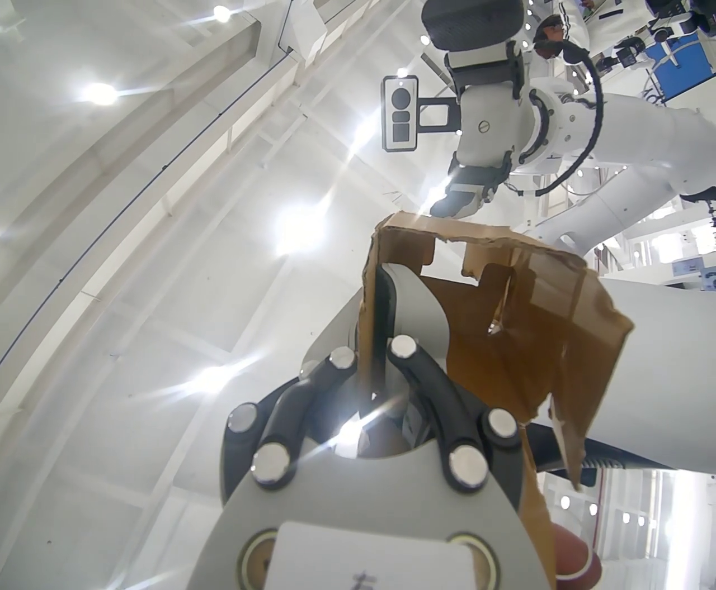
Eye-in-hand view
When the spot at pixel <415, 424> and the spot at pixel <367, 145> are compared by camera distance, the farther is the spot at pixel <367, 145>.
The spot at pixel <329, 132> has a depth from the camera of 424 centimetres.
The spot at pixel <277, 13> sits 359 centimetres from the camera.
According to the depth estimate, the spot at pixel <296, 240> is 390 centimetres from the camera.
